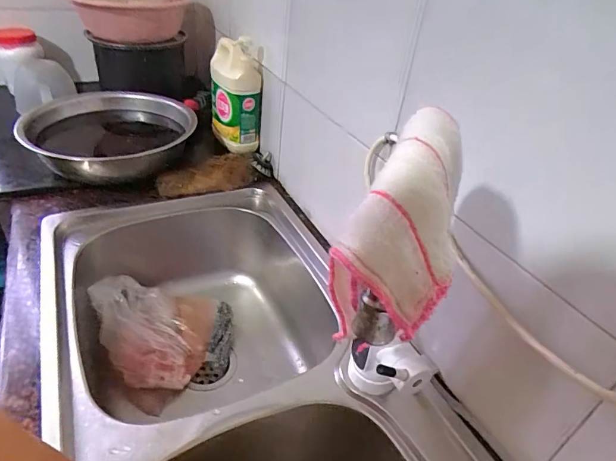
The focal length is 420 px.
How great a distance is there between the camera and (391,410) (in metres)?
0.516

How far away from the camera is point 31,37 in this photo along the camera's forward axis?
107.4 centimetres

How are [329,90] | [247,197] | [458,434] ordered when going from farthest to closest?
1. [329,90]
2. [247,197]
3. [458,434]

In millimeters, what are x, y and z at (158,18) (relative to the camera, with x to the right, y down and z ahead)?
(-362, -514, 1006)

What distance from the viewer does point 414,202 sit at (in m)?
0.217

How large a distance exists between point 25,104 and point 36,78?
0.262ft

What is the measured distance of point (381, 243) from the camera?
215 mm

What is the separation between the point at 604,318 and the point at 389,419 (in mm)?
261

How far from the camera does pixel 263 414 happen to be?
49.6cm

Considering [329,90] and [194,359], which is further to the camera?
[329,90]

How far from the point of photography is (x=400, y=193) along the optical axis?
0.219m

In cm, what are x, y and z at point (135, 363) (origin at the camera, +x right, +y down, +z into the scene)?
(-28.0, 21.7, 68.9)

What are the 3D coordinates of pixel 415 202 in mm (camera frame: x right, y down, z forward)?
(54, -14, 217)

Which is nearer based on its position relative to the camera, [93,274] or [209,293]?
[93,274]

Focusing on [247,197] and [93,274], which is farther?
[247,197]

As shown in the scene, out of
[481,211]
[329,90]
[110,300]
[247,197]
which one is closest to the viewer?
[481,211]

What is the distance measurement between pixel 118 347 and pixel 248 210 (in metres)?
0.339

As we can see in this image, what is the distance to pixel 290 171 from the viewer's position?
3.316 feet

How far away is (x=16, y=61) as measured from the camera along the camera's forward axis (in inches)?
41.18

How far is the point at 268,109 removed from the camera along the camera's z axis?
89.0 cm

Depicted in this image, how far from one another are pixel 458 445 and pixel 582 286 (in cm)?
23.9

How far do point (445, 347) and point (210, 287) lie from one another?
540 mm

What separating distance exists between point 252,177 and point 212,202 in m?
0.103
